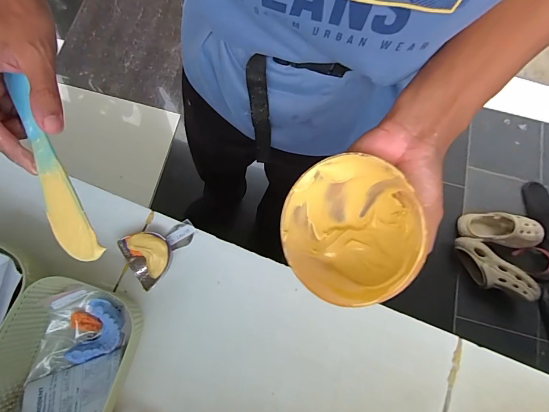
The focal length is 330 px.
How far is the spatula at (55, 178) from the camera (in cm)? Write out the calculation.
Edge pixels: (4, 74), (89, 261)
True size ≈ 15.3 cm
Size in pixels = √((89 - 4)² + (261 - 74)²) = 205 px
Depth = focal length × true size / size in pixels = 330 × 15.3 / 205 = 24.6 cm
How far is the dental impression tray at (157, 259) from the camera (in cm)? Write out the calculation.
Edge pixels: (128, 267), (192, 224)
True size ≈ 9.3 cm
Size in pixels = √((192 - 128)² + (267 - 224)²) = 77 px
Depth = focal length × true size / size in pixels = 330 × 9.3 / 77 = 39.9 cm
